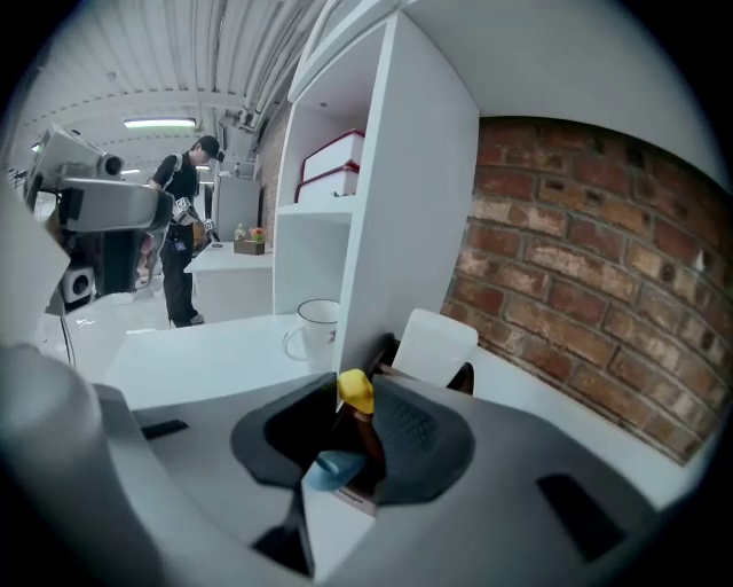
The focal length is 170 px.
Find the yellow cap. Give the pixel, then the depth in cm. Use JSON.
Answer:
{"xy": [355, 390], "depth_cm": 10.4}

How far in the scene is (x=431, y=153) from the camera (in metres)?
0.147

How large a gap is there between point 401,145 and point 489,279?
31.0 cm

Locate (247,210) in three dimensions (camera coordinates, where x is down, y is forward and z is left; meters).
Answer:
(-1.003, 1.802, 1.331)

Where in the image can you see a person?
(184, 228)

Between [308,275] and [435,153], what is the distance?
0.353 m

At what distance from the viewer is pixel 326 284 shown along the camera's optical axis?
458 millimetres

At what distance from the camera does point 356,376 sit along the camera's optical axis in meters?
0.108

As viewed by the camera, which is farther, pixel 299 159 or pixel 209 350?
pixel 299 159

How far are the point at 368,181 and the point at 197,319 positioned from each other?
1638 mm

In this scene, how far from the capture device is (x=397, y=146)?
0.120 metres

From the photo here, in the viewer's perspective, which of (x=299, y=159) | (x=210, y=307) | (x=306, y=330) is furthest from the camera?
(x=210, y=307)

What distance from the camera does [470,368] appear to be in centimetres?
15.3

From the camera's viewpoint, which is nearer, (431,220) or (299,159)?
(431,220)

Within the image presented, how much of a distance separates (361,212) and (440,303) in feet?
0.786

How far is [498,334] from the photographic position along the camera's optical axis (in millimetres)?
291

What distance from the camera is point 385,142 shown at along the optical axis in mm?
112

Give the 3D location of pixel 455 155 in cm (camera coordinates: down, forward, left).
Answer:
(-18.1, 17.5, -13.1)

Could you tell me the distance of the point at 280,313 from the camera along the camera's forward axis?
40.8 centimetres
